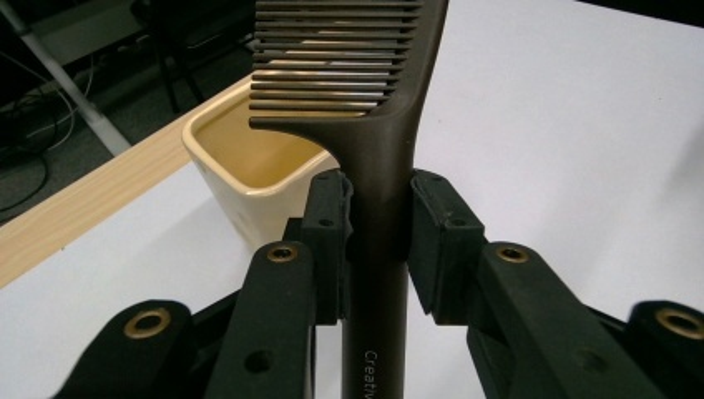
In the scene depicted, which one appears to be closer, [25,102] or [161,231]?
[161,231]

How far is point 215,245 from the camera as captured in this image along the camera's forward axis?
0.902 feet

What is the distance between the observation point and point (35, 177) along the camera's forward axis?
1295 millimetres

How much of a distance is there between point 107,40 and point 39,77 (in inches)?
12.38

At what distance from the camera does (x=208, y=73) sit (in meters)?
1.583

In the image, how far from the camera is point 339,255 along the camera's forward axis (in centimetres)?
7.8

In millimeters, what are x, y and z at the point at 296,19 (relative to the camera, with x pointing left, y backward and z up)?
(15, -96, 48)

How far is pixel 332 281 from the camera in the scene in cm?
7.9

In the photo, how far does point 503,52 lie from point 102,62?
73.97 inches

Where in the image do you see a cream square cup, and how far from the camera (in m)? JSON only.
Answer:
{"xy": [249, 163], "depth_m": 0.239}

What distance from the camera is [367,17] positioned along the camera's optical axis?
3.76 inches

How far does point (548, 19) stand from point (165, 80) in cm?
133.1

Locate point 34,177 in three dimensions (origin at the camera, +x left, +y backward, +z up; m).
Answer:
(1.154, -1.296, 0.082)

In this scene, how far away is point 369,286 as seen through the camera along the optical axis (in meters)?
0.098

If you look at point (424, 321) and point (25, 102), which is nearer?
point (424, 321)

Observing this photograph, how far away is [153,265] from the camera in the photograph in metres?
0.269

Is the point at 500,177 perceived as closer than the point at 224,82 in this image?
Yes

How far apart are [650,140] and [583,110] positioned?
0.058 metres
